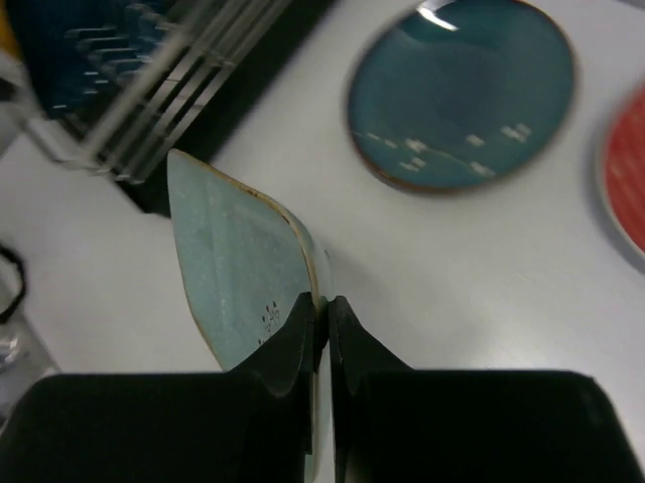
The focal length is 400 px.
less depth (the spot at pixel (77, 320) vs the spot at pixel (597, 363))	spot at pixel (597, 363)
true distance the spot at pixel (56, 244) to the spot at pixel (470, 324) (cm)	54
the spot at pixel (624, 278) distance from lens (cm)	32
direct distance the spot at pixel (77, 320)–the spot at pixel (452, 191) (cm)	47
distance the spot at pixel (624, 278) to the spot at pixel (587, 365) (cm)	8
